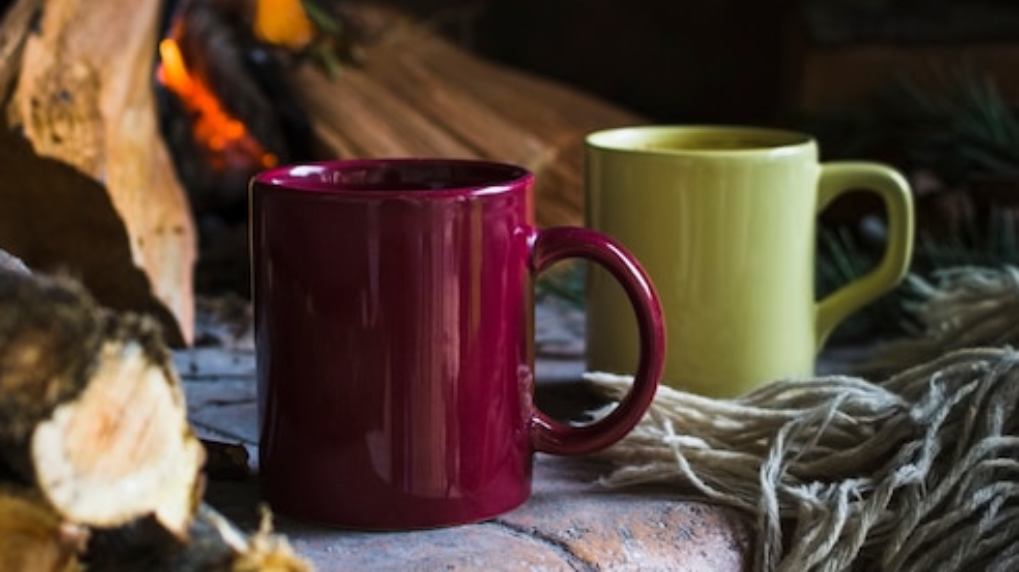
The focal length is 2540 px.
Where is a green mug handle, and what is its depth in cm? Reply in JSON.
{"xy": [893, 247], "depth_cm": 91.1}
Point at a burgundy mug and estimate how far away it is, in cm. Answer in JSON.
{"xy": [415, 338], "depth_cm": 74.6}
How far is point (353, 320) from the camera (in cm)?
74.7
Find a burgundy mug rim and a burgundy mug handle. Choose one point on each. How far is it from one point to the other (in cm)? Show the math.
Burgundy mug rim: at (363, 166), depth ≈ 80.3 cm
Burgundy mug handle: at (645, 322), depth ≈ 76.9 cm
Offset across the image ≈ 9.7 cm
Depth offset = 80.3 − 76.9 = 3.4 cm
Straight-line distance = √(offset across the image² + depth offset²) = √(9.7² + 3.4²) = 10.3 cm
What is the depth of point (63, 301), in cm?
64.1
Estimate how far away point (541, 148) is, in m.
1.264
